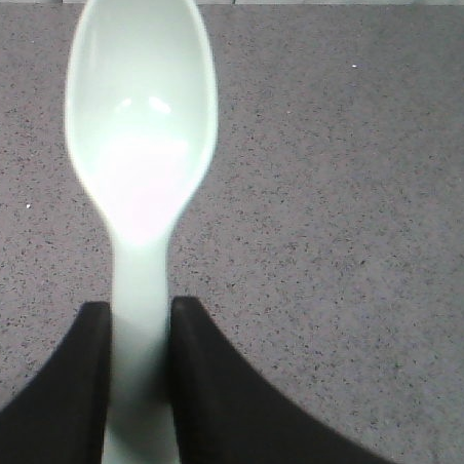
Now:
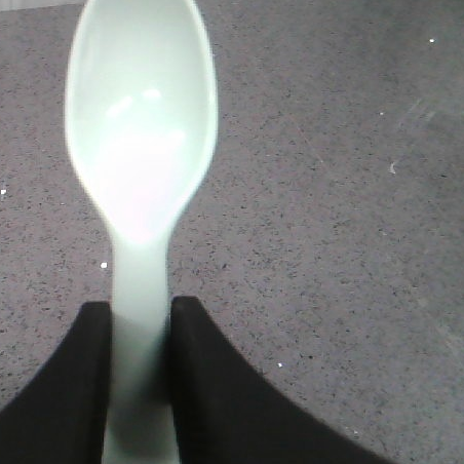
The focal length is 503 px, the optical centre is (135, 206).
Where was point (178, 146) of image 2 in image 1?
moved
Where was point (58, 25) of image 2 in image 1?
[210, 22]
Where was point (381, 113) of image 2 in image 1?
out of view
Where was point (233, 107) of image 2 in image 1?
[374, 117]
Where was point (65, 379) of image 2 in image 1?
on the gripper
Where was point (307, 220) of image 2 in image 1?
[445, 232]
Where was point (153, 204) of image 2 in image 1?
moved
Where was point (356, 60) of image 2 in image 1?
out of view
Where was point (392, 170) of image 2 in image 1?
out of view
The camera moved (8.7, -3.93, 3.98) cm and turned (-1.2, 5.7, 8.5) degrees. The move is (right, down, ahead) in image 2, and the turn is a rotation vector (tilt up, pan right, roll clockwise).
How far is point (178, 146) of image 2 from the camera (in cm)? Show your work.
Match in image 1: it moved, so can't triangulate
Estimated depth ≈ 13.7 cm
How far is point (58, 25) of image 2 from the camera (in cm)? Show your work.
Match in image 1: (210, 22)
Lens distortion: small
Without the rotation = (210, 22) rotated by (1.2, -5.7, -8.5) degrees = (131, 6)
Shift in x = 131 − 58 = 73 px
Pixels from centre = 131 − 135 = -4 px
Depth = (focal length × move right − pixels from centre × move ahead) ÷ shift = (503 × 8.7 − (-4) × 3.98) ÷ 73 = (4376.1 − (-15.92)) ÷ 73 = 4392.02 ÷ 73 = 60.2 cm
